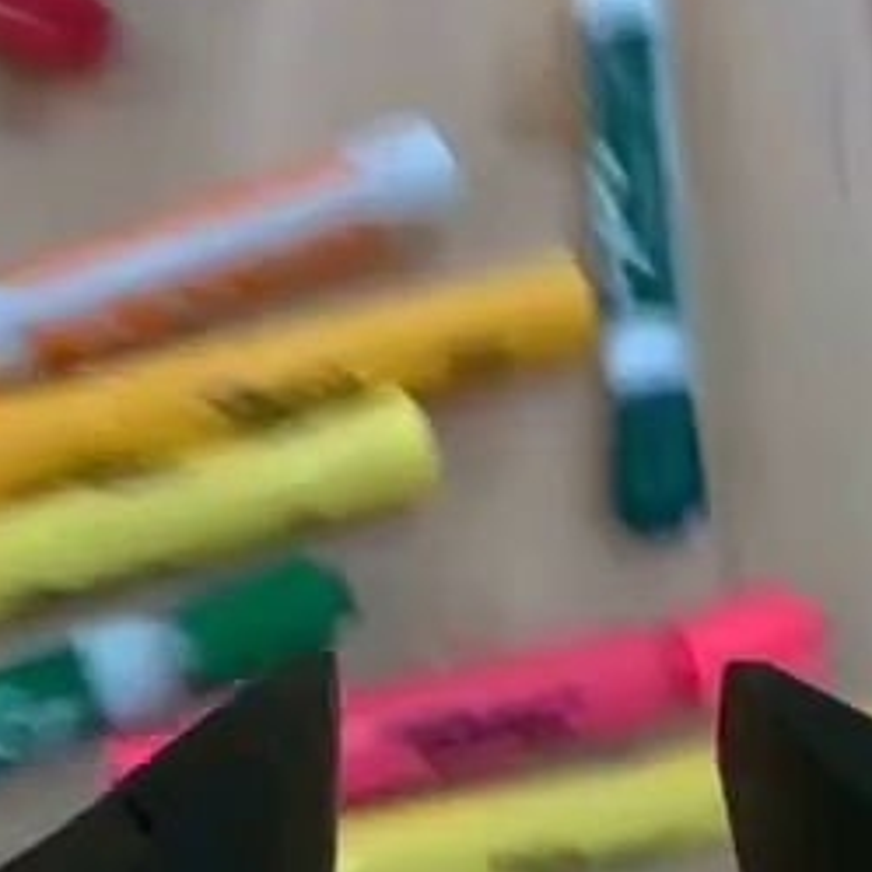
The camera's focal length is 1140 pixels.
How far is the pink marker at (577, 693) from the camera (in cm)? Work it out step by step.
True size: about 1.7 cm
Opposite edges: (565, 645), (590, 740)
Apparent size = sqrt((590 - 565)^2 + (740 - 645)^2) = 98 px
Depth = focal length * true size / apparent size = 1140 * 1.7 / 98 = 19.8 cm
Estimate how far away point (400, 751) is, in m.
0.18
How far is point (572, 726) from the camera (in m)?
0.19
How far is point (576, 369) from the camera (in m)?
0.22
